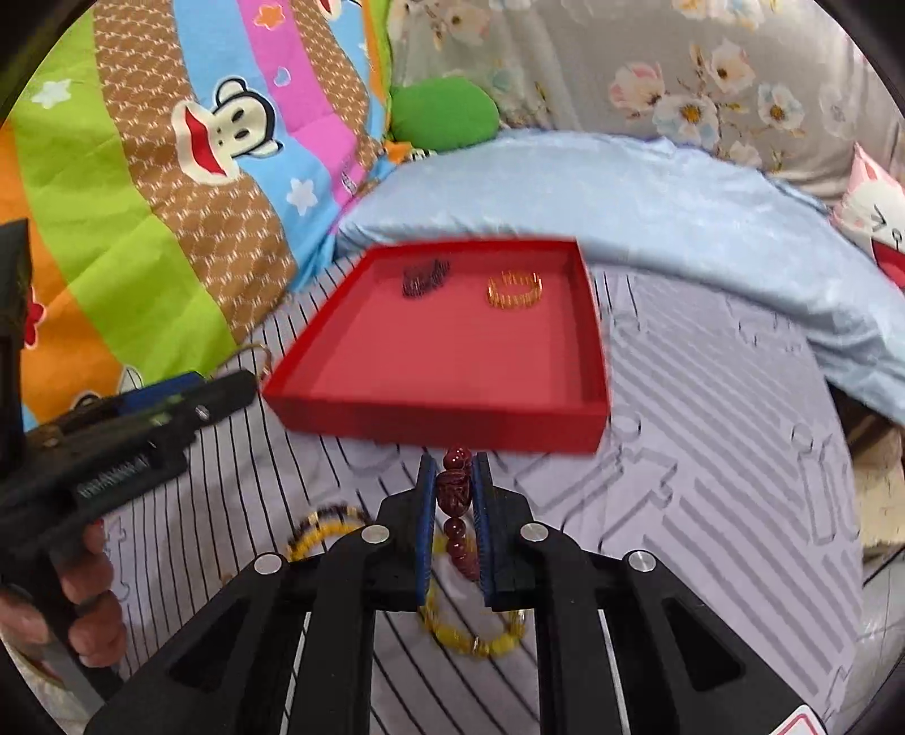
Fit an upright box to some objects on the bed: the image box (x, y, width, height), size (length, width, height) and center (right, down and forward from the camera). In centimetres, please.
- red box: [263, 239, 346, 214], [25.0, 24.7, 5.2], [-0.4, -4.5, 30.3] cm

